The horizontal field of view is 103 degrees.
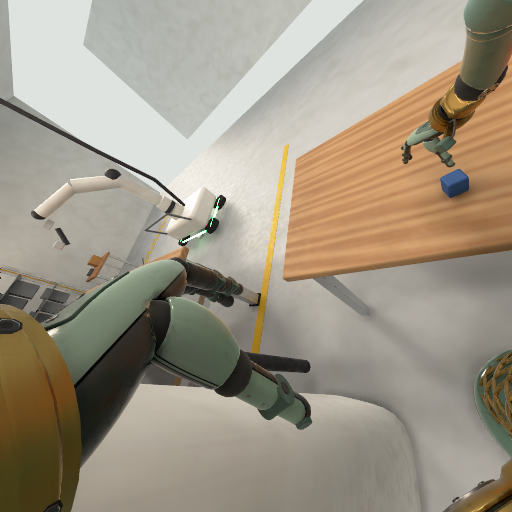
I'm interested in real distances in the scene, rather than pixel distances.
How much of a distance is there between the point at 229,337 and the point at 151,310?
0.104 feet

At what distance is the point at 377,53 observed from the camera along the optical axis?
229.5 cm

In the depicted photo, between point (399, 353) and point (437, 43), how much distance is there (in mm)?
2577

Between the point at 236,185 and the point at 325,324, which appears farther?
the point at 236,185

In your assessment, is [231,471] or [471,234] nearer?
[231,471]

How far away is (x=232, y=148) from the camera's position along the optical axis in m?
4.33

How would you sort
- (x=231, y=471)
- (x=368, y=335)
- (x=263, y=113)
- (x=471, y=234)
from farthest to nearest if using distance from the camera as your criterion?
1. (x=263, y=113)
2. (x=368, y=335)
3. (x=471, y=234)
4. (x=231, y=471)

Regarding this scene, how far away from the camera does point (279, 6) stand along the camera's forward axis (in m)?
5.62

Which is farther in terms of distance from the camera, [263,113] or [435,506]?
[263,113]

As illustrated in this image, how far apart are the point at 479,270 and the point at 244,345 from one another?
5.003 feet

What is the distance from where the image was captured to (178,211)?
2.99 metres

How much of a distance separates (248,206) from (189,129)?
8.69 meters

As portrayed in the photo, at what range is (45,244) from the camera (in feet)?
17.72

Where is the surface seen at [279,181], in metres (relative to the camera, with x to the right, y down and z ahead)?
(0.285, -0.903, 2.471)

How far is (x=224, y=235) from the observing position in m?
2.82

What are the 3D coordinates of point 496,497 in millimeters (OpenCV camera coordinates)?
(129, 130, 110)

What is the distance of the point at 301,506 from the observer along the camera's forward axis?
0.33 meters

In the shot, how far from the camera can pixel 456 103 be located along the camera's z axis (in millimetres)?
349

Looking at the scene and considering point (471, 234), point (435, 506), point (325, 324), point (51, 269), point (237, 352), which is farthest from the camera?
point (51, 269)

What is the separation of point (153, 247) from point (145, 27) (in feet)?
23.65

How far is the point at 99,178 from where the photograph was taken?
2.44m

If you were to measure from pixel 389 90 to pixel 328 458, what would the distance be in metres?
2.69

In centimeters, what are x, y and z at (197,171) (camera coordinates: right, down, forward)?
(-158.2, -228.6, 551.6)
